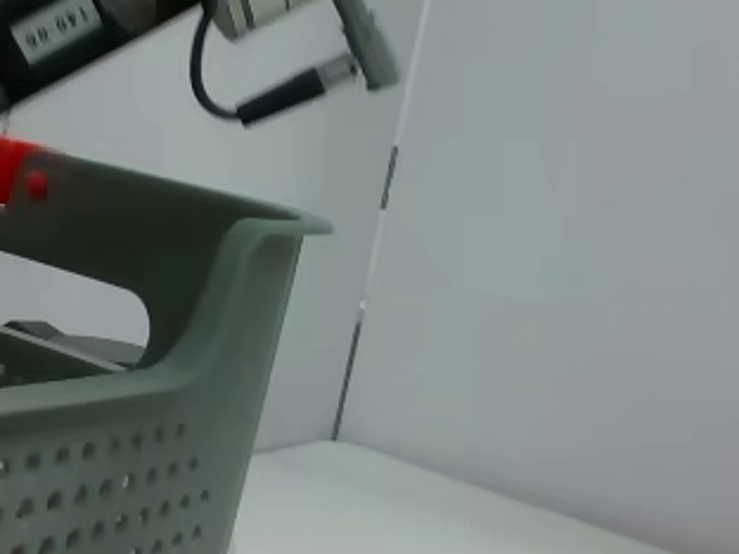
Operator: Distance of pixel (304, 429) from the lens? [cm]
Robot: 96.4
Operator: Give the 3D distance separating pixel (493, 65) and pixel (143, 72). [cm]
Robot: 30.9
Operator: Which is the closer of the two, pixel (200, 121) or pixel (69, 479)?
Robot: pixel (69, 479)
Operator: Taking depth into account, what's the distance between pixel (304, 429) and pixel (560, 102)? [cm]
Robot: 27.0
Operator: Which of pixel (472, 76) and pixel (143, 72) is the camera farther from?
Robot: pixel (472, 76)
Operator: Estimate the distance from the camera to pixel (560, 102). [cm]
Robot: 93.5
Operator: does pixel (493, 65) sit further than 61 centimeters away from the lens
Robot: yep
